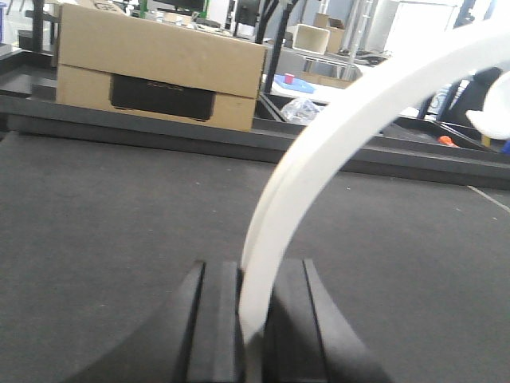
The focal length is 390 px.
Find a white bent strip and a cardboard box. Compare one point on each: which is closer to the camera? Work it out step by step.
White bent strip: at (409, 77), depth ~ 8.6 cm
Cardboard box: at (165, 59), depth ~ 90.2 cm
Depths: 8.6 < 90.2
Closer to the camera: white bent strip
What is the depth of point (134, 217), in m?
0.681
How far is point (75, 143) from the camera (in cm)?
89.8
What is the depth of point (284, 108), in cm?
179.4
